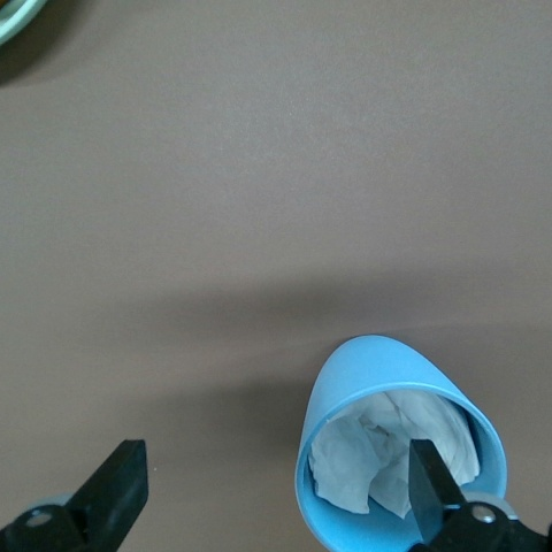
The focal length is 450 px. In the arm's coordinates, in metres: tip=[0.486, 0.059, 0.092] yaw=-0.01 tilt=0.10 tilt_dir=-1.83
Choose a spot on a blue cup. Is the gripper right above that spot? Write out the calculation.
Blue cup: at (370, 365)
Spot straight below the gripper: (294, 354)
Offset right in the image ≈ 0.038 m
Offset up in the image ≈ 0.018 m (measured parallel to the ground, though from here the point appears below the landing spot)
Image right, in the arm's axes = (cos(yaw), sin(yaw)) = (cos(-0.01), sin(-0.01)) = (1.000, -0.010)
Image up, in the arm's axes = (-sin(yaw), cos(yaw)) = (0.010, 1.000)
Move = offset right × image right + offset up × image up = 0.038 × (1.000, -0.010) + 0.018 × (0.010, 1.000) = (0.038, 0.018) m
Goal = tip + move = (0.486, 0.059) + (0.038, 0.018) = (0.524, 0.077) m
Length of the move = √(0.038² + 0.018²) = 0.042 m
Lined up (within 0.02 m)? 0.042 ≥ 0.02, so no
